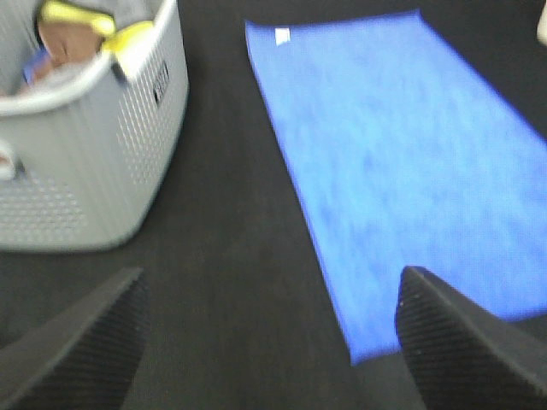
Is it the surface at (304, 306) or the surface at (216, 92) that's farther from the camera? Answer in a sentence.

Depth comparison of the surface at (304, 306) and the surface at (216, 92): the farther is the surface at (216, 92).

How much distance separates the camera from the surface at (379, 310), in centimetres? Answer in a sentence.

In this image, the depth of the surface at (379, 310) is roughly 39.6 cm.

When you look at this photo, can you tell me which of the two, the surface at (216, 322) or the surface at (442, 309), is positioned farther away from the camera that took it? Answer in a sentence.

Out of the surface at (216, 322) and the surface at (442, 309), the one further from the camera is the surface at (216, 322).

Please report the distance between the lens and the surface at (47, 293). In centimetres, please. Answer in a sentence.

The surface at (47, 293) has a depth from the camera of 41.0 cm.

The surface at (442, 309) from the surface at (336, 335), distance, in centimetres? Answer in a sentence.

The surface at (336, 335) lies at a distance from the surface at (442, 309) of about 30.6 cm.

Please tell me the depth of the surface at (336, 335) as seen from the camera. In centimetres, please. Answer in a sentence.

From where the picture was taken, the surface at (336, 335) is about 38.1 cm away.

